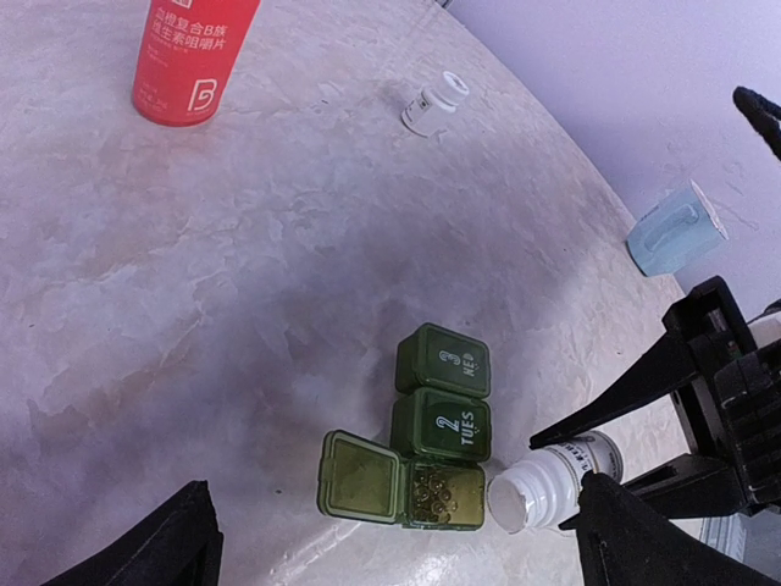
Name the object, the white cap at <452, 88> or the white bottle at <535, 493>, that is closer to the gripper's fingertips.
white bottle
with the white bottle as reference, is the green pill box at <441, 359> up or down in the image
up
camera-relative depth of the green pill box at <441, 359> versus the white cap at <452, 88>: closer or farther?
closer
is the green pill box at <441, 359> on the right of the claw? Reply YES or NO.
YES
